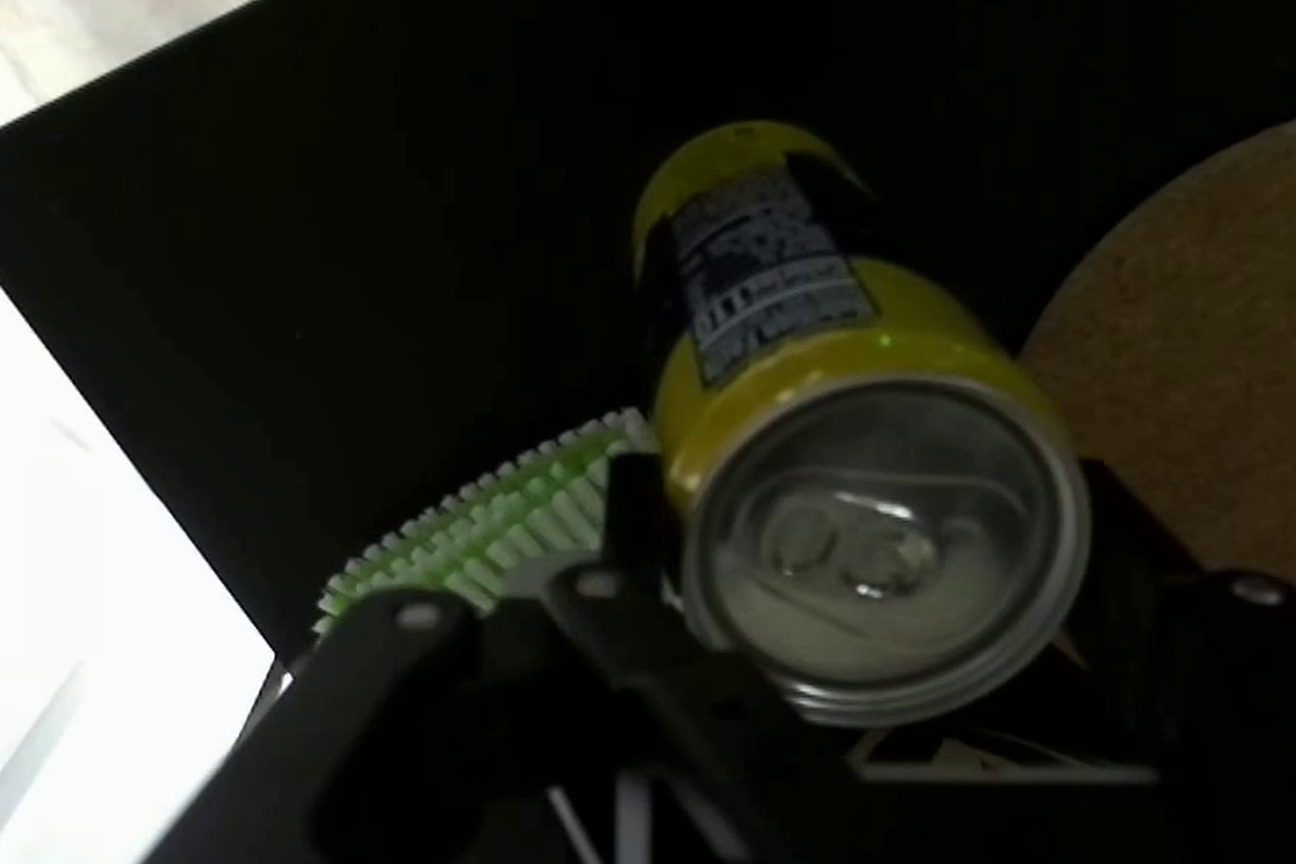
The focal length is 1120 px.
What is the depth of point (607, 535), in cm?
14.3
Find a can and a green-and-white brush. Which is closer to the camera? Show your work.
Can: pixel (866, 455), depth ≈ 14.6 cm
Green-and-white brush: pixel (520, 517), depth ≈ 27.1 cm
Compare the depths: 14.6 < 27.1
Answer: can
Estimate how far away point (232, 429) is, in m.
0.290
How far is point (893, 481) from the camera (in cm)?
14.7
